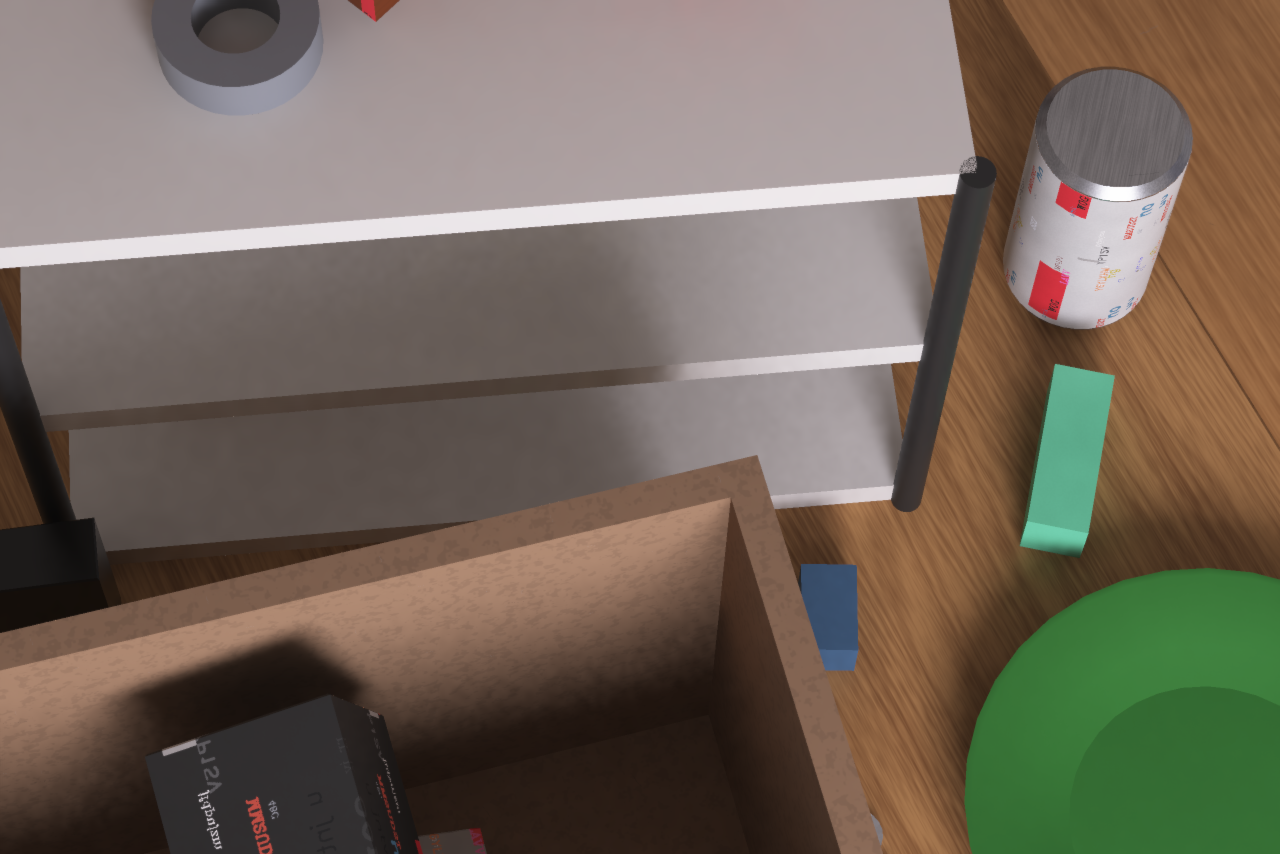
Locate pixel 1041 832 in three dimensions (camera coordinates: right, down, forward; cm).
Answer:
(16.6, 16.7, 130.1)

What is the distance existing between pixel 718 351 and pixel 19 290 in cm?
35.5

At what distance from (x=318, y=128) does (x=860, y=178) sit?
0.195 metres

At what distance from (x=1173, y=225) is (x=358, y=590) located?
3.794 ft

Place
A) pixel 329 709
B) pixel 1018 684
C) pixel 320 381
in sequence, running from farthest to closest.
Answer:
pixel 1018 684 → pixel 320 381 → pixel 329 709

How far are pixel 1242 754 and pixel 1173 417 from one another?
0.161 meters

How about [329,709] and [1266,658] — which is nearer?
[329,709]

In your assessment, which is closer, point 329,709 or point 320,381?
point 329,709

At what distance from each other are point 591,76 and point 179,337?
21.2cm

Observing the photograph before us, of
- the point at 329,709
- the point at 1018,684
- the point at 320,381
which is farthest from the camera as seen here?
the point at 1018,684

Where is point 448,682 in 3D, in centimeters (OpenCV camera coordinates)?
(-7.4, 9.9, 121.8)

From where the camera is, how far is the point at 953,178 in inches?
44.51

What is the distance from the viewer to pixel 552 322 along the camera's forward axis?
124.7 cm

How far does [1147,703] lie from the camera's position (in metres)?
1.332

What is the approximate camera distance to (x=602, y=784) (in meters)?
1.313

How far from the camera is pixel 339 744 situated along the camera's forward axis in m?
1.108

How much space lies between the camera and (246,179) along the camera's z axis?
1122 millimetres

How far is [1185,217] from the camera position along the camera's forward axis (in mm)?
2162

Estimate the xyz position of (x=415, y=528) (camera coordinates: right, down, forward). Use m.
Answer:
(-0.096, 0.044, 1.354)

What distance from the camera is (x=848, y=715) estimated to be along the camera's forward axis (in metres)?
1.331

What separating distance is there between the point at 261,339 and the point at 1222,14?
1171mm

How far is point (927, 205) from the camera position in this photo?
1.442 m
